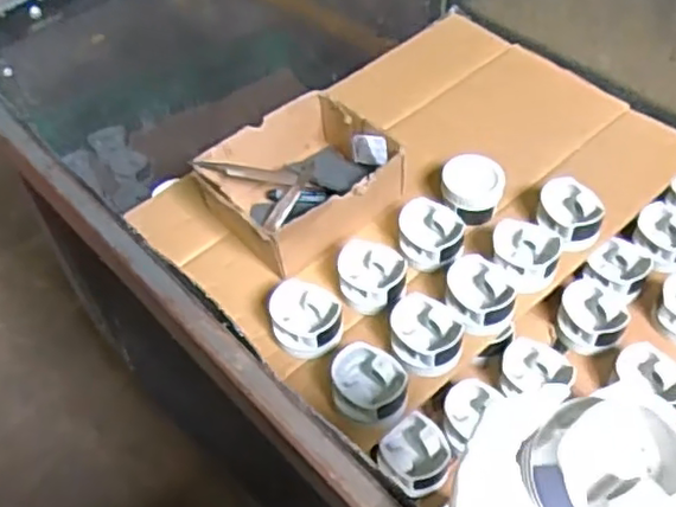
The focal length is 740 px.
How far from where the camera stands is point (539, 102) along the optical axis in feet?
3.35

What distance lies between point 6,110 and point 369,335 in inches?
16.71

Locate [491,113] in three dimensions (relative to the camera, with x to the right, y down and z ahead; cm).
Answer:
(21.2, -19.4, 102.0)

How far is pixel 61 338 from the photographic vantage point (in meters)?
1.33

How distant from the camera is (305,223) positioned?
844 mm

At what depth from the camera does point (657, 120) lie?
3.241 ft

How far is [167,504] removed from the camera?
1.17 metres

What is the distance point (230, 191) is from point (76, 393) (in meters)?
0.51

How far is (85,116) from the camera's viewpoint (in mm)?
908

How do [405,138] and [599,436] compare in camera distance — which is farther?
[405,138]

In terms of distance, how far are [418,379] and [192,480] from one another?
573 millimetres

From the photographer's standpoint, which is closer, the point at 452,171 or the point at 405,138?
the point at 452,171

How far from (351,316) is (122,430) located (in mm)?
529

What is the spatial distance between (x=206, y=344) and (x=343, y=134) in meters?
0.54

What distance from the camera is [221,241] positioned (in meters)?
0.91

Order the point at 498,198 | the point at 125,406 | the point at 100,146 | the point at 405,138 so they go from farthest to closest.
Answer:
the point at 100,146 → the point at 125,406 → the point at 405,138 → the point at 498,198

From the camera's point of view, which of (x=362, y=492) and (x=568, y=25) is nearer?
(x=362, y=492)

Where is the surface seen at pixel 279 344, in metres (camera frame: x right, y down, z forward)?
(-0.064, 0.098, 0.802)

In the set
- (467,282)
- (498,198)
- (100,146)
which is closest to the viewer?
(467,282)

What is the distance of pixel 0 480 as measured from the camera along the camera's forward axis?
3.678ft

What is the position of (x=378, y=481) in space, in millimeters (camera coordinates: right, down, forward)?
(23, 129, 416)

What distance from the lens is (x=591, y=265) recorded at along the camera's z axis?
2.926 ft

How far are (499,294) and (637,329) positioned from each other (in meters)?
0.19
